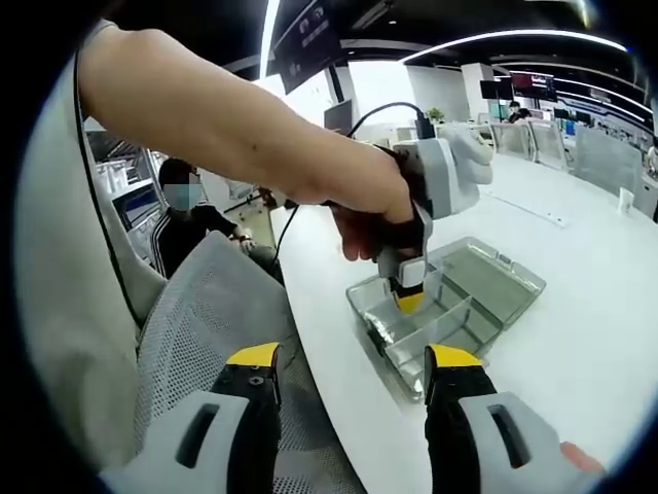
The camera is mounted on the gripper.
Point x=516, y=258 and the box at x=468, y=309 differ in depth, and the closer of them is the box at x=468, y=309.
